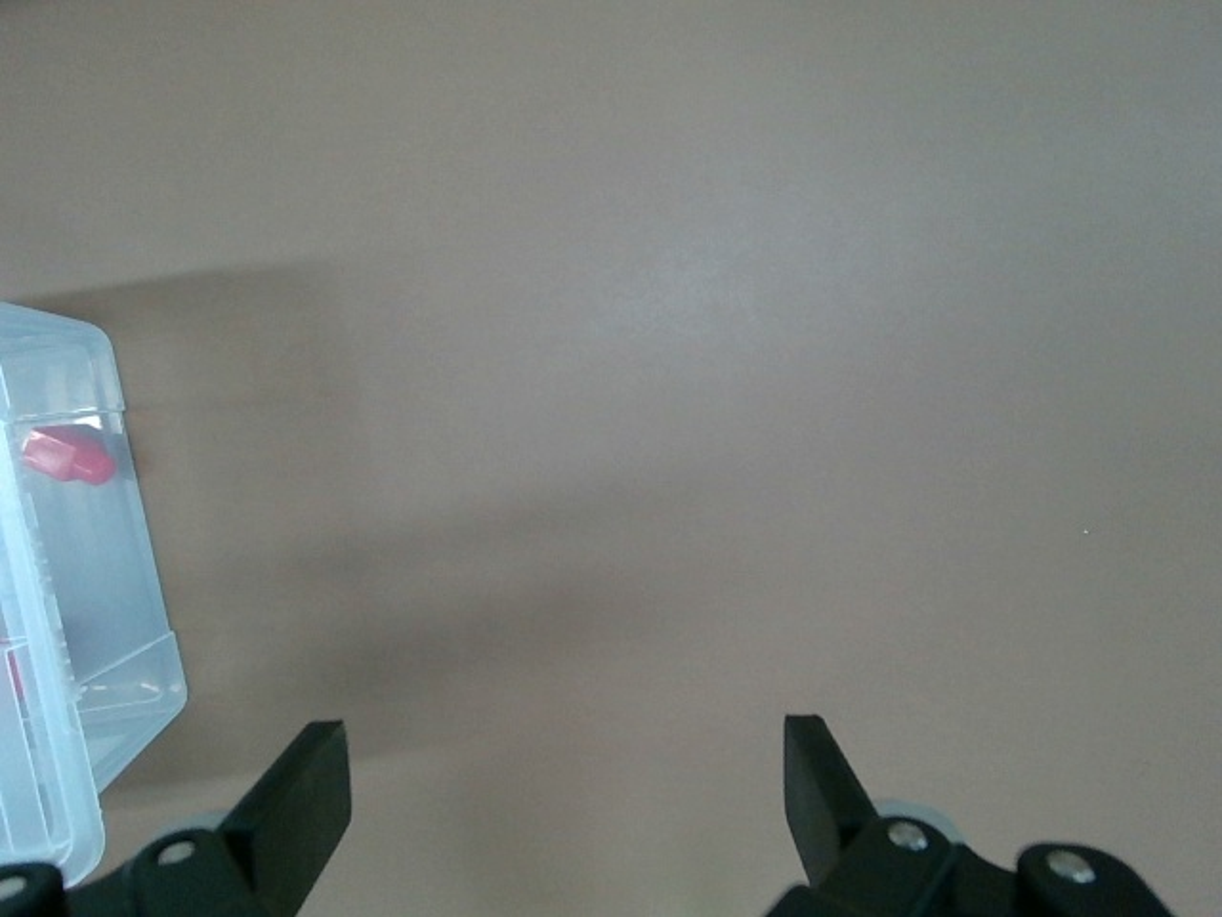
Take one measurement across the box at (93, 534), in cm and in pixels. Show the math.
Real span: about 39.5 cm
Opposite edges: (93, 327), (93, 868)
Span in pixels = 868 - 327 = 541 px
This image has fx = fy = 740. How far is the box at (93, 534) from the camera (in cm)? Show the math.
Depth = focal length * real span / span in pixels = 740 * 39.5 / 541 = 54.0 cm
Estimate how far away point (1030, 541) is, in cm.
61.4
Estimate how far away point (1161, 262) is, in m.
0.589
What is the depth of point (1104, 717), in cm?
62.9
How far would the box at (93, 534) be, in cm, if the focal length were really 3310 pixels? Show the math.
Depth = focal length * real span / span in pixels = 3310 * 39.5 / 541 = 241.7 cm
